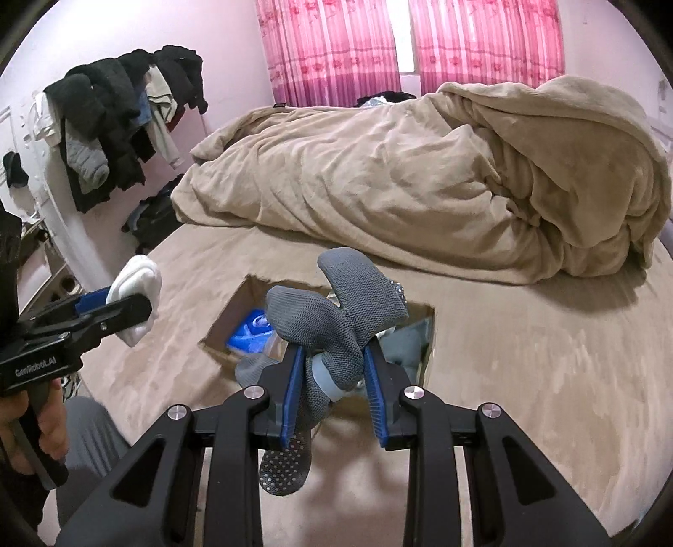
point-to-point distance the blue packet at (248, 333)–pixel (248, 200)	32.6 cm
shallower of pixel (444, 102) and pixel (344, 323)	pixel (344, 323)
